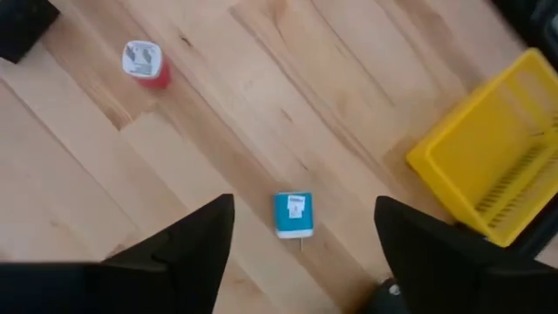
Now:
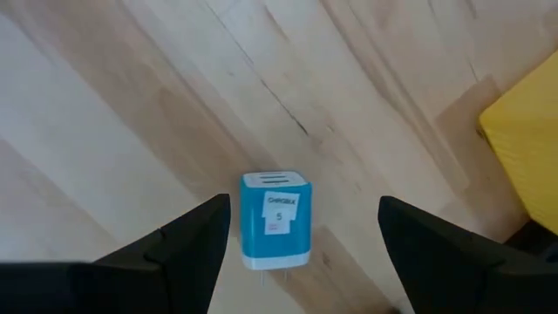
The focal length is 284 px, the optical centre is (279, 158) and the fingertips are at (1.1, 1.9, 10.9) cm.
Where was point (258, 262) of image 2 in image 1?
[284, 233]
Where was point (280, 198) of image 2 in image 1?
[295, 198]
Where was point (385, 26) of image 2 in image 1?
[343, 108]
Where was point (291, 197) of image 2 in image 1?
[301, 198]
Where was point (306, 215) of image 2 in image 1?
[309, 209]
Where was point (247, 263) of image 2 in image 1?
[278, 234]
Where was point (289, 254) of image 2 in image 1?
[301, 229]
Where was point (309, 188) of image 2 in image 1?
[309, 195]
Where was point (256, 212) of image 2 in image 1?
[283, 206]
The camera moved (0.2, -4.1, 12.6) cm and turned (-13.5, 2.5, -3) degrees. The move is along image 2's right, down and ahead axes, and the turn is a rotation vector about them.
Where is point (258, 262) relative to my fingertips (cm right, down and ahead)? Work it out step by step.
In image 1: (284, 233)
Lens distortion: small
Corrected for the turn = (284, 233) rotated by (13.5, -2.5, 3) degrees = (270, 164)
Disparity in y = 164 - 262 = -98 px
Pixels from centre = 164 - 158 = 6 px
Depth = (focal length * move down - pixels from centre * move ahead) / disparity = (284 * (-4.1) - 6 * 12.6) / (-98) = (-1164.4 - 75.6) / (-98) = -1240 / (-98) = 12.7 cm
Right of the camera = (x - centre x) * depth / focal length = (258 - 279) * 12.7 / 284 = -0.9 cm
Down from the camera = (y - centre y) * depth / focal length = (262 - 158) * 12.7 / 284 = 4.7 cm
From the fingertips = (right, down, depth) - fingertips = (-0.9, 4.7, 12.7) - (1.1, 1.9, 10.9) = (-2.0, 2.8, 1.8) cm
Between the fingers? no
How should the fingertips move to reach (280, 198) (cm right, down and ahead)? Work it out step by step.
In image 1: (295, 198)
Lens distortion: small
Corrected for the turn = (295, 198) rotated by (13.5, -2.5, 3) degrees = (282, 131)
Disparity in y = 131 - 198 = -67 px
Pixels from centre = 131 - 158 = -27 px
Depth = (focal length * move down - pixels from centre * move ahead) / disparity = (284 * (-4.1) - (-27) * 12.6) / (-67) = (-1164.4 - (-340.2)) / (-67) = -824.2 / (-67) = 12.3 cm
Right of the camera = (x - centre x) * depth / focal length = (280 - 279) * 12.3 / 284 = 0.0 cm
Down from the camera = (y - centre y) * depth / focal length = (198 - 158) * 12.3 / 284 = 1.7 cm
From the fingertips = (right, down, depth) - fingertips = (0.0, 1.7, 12.3) - (1.1, 1.9, 10.9) = (-1.1, -0.2, 1.4) cm
Between the fingers? maybe
